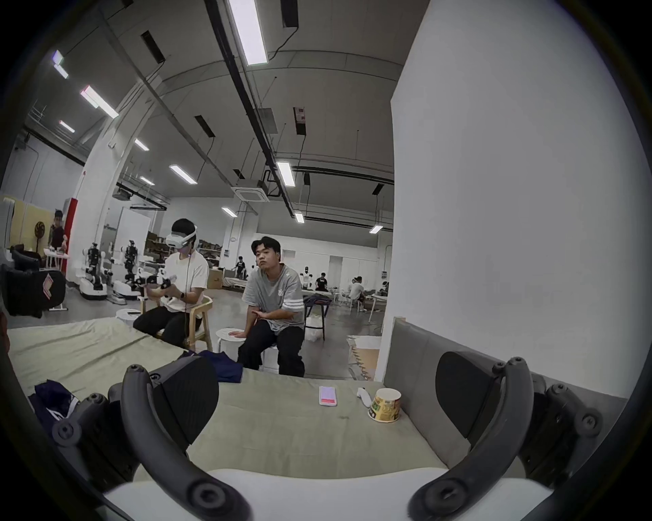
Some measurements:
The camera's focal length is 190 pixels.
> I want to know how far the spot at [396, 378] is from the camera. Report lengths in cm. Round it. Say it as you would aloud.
seventy-seven centimetres
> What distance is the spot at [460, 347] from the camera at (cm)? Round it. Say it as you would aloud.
forty-five centimetres
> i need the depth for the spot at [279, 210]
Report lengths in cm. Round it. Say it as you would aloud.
eight hundred ninety-six centimetres
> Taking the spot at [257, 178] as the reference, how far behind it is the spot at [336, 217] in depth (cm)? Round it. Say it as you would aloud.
one hundred forty-two centimetres
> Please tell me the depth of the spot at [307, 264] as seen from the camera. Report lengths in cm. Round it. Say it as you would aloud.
eight hundred seventy-three centimetres
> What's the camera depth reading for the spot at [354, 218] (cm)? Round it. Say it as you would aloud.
nine hundred forty-eight centimetres
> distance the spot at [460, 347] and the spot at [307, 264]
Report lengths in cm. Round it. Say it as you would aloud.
eight hundred thirty-seven centimetres
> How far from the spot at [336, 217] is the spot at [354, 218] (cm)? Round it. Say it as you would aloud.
ninety-two centimetres
